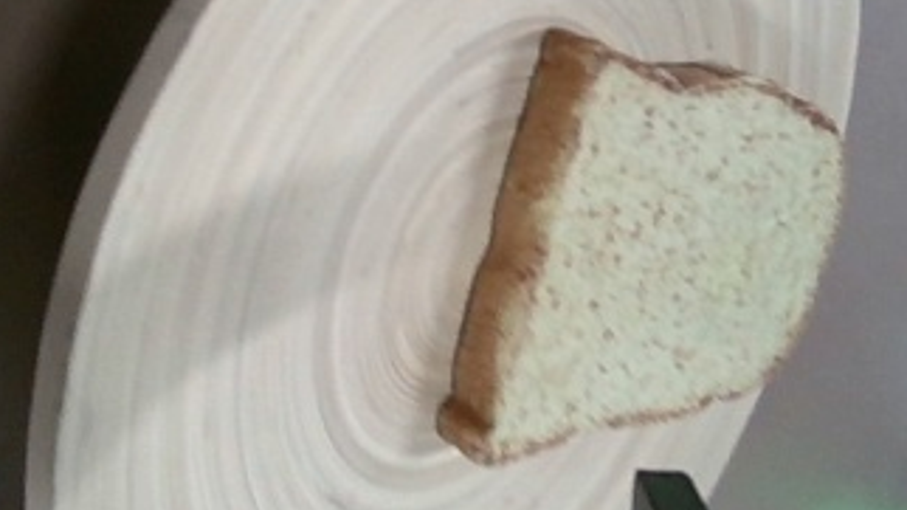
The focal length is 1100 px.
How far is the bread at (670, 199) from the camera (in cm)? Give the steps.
Actual size ≈ 11.0 cm
Edge pixels: (606, 424), (708, 66)
Apparent size = sqrt((708 - 606)^2 + (424 - 66)^2) = 372 px
Depth = focal length * actual size / apparent size = 1100 * 11.0 / 372 = 32.5 cm
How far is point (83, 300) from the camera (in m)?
0.166
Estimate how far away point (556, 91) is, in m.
0.284
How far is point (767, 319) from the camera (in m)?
0.360
